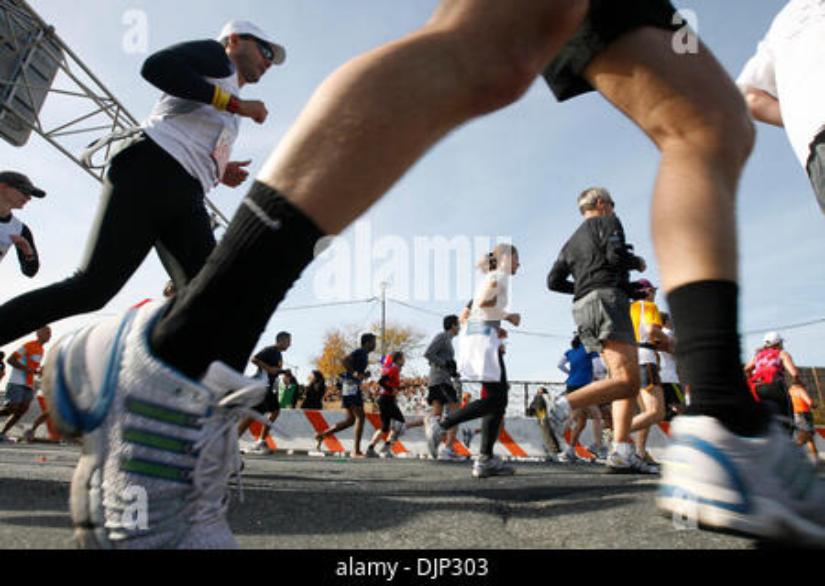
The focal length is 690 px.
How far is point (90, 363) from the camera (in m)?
1.064
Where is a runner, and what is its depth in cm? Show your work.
Location: (602, 323)
Endpoints: (591, 187), (613, 473)
Size in the image = sqrt((613 - 591)^2 + (473 - 187)^2) = 287 px
Physical size: about 159.5 cm
Distance = focal length * physical size / size in the image = 690 * 159.5 / 287 = 383.5 cm
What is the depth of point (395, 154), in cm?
106.9
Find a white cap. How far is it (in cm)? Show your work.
Location: (255, 33)
Endpoints: (224, 24), (285, 54)
Size in the image = sqrt((285 - 224)^2 + (54 - 24)^2) = 68 px
Physical size: about 26.3 cm
Distance = focal length * physical size / size in the image = 690 * 26.3 / 68 = 266.9 cm
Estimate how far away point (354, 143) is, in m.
1.049
